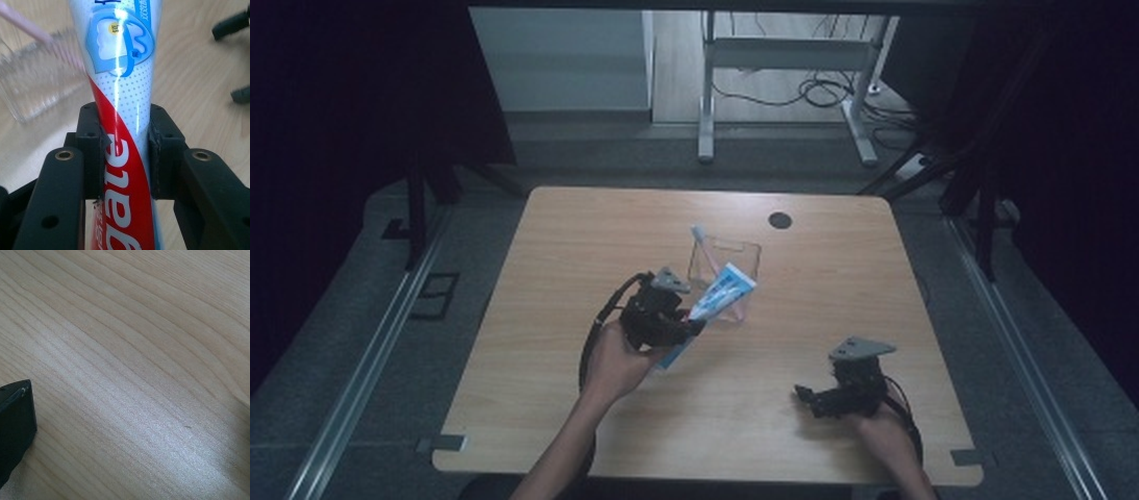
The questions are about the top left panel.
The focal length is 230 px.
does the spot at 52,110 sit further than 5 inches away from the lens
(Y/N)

Y.

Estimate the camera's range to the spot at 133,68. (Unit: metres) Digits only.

0.087

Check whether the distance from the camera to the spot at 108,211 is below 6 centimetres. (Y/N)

N.

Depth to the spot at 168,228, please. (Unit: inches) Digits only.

7.7

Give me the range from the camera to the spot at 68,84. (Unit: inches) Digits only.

8.3

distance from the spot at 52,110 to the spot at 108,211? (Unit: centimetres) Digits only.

15.3

